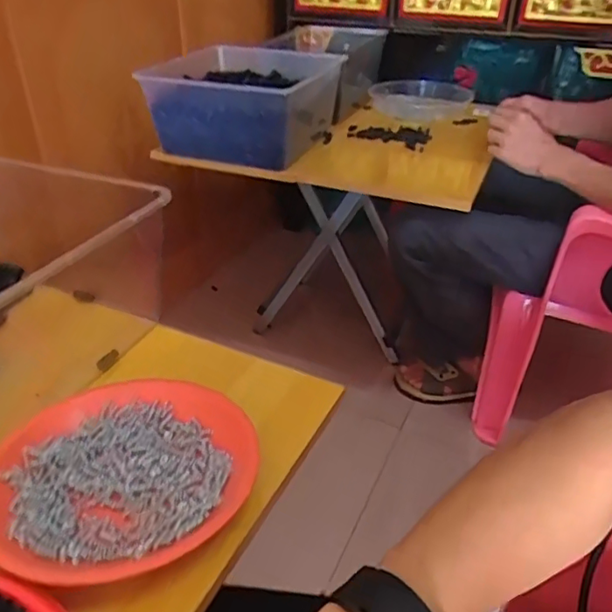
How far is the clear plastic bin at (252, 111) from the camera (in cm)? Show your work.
Endpoints: (133, 77), (336, 98)
Physical span ~ 38.7 cm
Span in pixels = sqrt((336 - 133)**2 + (98 - 77)**2) = 204 px
Focal length ~ 580 px
Distance from the camera = focal length * physical span / span in pixels = 580 * 38.7 / 204 = 110.0 cm
